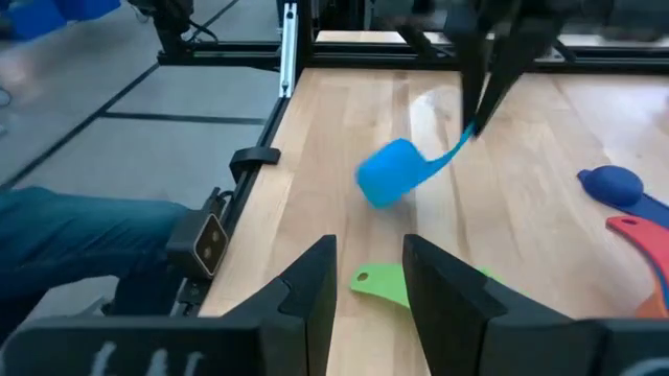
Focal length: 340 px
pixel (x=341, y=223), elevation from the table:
0.000 metres.
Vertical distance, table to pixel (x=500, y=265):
0.000 metres.
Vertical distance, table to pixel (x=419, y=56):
0.020 metres.
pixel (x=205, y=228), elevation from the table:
0.048 metres.
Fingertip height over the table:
0.174 metres.
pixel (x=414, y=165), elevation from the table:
0.075 metres.
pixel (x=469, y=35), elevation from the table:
0.177 metres.
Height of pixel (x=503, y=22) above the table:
0.183 metres.
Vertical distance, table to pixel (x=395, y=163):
0.075 metres.
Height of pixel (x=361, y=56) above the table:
0.016 metres.
